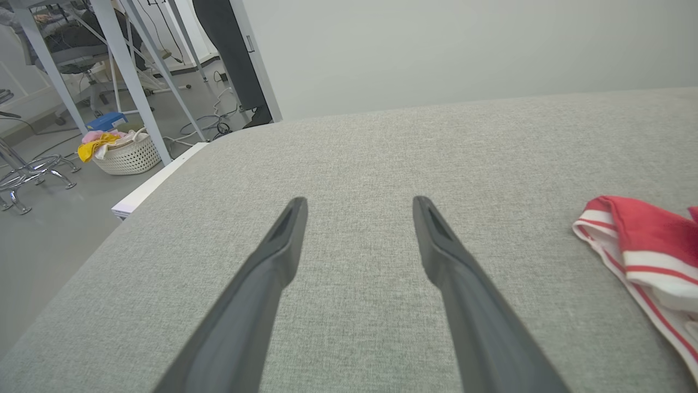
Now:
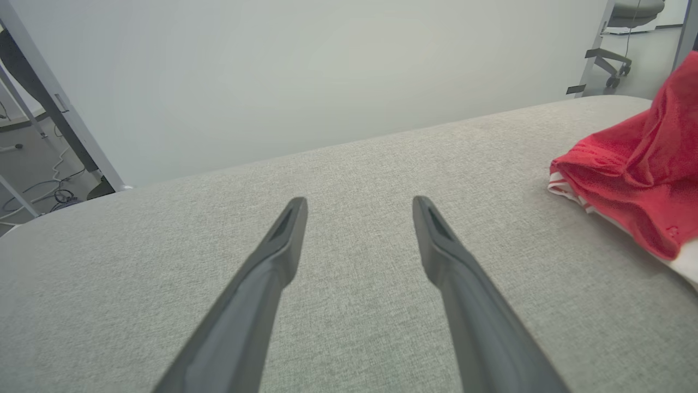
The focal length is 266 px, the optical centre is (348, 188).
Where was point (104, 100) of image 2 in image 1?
[282, 43]
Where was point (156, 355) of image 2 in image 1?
[371, 229]
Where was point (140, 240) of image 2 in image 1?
[334, 152]
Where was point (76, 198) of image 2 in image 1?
[231, 131]
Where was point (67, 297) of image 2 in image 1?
[288, 182]
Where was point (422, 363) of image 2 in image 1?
[629, 287]
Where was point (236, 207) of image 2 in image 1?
[414, 138]
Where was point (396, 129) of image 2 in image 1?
[552, 94]
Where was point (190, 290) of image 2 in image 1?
[388, 191]
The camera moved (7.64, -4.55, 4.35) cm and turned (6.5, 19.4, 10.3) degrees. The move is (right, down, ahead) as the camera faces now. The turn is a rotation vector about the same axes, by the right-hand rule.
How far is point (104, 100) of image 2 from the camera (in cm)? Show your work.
Same point in image 1: (282, 43)
Lens distortion: too large to triangulate
Estimated depth ≈ 49.2 cm
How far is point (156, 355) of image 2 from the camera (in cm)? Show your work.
Same point in image 1: (371, 229)
Lens distortion: too large to triangulate
Estimated depth ≈ 16.2 cm
